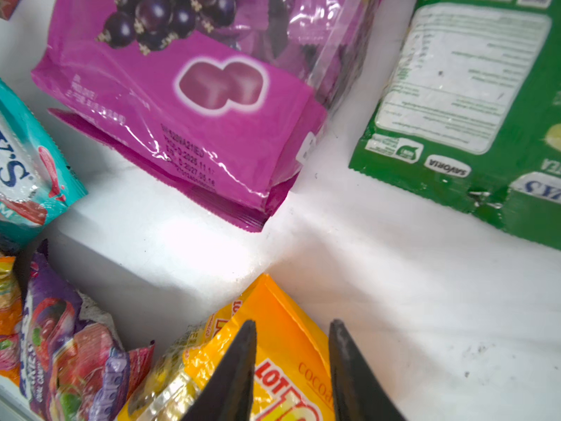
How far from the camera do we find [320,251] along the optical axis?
0.163 m

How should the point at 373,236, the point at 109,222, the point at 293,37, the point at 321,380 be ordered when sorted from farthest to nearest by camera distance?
the point at 109,222 > the point at 373,236 > the point at 321,380 > the point at 293,37

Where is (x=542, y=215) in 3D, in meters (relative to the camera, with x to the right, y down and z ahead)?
(0.140, 0.003, 0.119)

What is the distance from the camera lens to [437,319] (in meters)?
0.152

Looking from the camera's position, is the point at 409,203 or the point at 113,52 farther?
the point at 409,203

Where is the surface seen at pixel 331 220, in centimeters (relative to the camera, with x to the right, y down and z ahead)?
(3.5, 0.6, 15.8)

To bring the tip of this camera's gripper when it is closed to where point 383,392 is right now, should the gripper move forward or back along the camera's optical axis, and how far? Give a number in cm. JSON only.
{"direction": "back", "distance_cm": 3.5}

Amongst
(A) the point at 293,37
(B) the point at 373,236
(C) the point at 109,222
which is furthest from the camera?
(C) the point at 109,222

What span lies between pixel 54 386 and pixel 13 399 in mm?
176

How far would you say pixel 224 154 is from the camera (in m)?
0.097

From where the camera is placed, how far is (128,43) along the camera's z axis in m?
0.102

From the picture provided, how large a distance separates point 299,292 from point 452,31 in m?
0.165

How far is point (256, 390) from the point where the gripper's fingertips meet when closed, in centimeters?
5.2

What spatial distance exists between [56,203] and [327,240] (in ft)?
0.648

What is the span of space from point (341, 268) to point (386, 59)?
0.416 feet

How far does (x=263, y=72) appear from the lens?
3.57 inches

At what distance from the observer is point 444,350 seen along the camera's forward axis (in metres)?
0.154

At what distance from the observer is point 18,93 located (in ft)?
0.658

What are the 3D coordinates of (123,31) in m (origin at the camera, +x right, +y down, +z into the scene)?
(-0.067, -0.073, 0.102)

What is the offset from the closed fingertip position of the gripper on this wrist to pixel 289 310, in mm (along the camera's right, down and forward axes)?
(2, 3, 31)

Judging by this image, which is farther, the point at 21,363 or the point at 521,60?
the point at 21,363

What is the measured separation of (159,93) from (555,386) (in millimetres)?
269

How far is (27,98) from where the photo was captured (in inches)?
7.85

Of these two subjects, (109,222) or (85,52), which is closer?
(85,52)

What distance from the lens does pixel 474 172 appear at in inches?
4.63

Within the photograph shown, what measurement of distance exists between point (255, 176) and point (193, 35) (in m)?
0.061

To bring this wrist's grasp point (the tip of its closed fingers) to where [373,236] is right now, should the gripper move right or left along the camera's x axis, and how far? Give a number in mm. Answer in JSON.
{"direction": "right", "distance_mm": 58}
